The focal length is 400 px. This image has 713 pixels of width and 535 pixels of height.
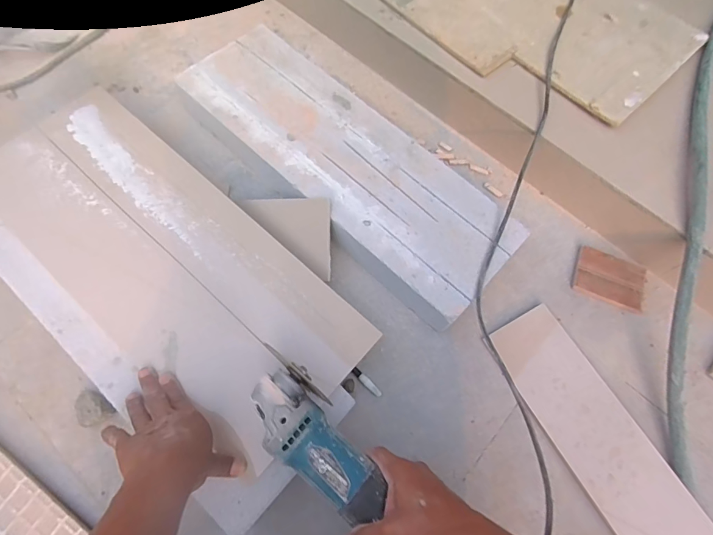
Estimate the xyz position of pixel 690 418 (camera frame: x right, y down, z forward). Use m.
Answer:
(0.481, 0.218, 0.578)

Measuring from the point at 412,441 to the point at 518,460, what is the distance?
14.3cm

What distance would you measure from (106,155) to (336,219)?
353mm

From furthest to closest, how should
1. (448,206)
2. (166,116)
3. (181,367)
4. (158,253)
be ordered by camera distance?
(166,116)
(448,206)
(158,253)
(181,367)

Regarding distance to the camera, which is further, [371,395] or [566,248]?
[566,248]

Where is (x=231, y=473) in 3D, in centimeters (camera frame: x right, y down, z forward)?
(-13.7, 22.6, 43.9)

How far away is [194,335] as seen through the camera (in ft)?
1.66

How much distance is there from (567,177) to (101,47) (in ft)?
2.92

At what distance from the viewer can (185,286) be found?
0.53 m

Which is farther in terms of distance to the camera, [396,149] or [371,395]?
[396,149]

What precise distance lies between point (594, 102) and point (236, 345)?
65.2 centimetres

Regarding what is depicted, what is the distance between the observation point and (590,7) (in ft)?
2.40

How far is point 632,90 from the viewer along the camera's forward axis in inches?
25.53

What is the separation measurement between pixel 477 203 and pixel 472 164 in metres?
0.15

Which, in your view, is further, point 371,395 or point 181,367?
point 371,395

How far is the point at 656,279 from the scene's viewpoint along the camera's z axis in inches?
25.15

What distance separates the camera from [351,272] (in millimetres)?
626

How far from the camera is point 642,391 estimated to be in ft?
1.91

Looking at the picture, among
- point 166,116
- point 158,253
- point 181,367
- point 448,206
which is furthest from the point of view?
point 166,116

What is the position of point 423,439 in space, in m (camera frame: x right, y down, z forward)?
(0.093, 0.236, 0.552)

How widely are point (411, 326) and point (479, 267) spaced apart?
13.3 cm

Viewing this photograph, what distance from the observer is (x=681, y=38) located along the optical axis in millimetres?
704

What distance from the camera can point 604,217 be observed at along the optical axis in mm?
650
